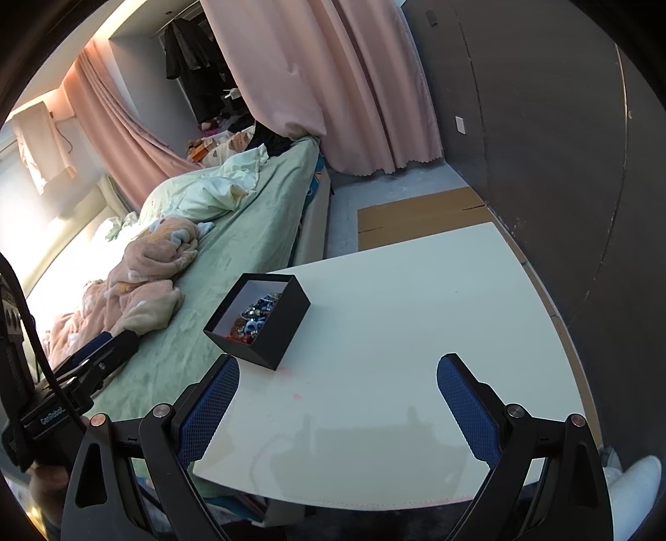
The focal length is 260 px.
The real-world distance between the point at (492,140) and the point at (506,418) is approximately 1.103 m.
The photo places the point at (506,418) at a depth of 0.061 m.
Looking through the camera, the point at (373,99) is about 1.203 m away.
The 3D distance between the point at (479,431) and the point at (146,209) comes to 2.108 m.
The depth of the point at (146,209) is 1.459 m.
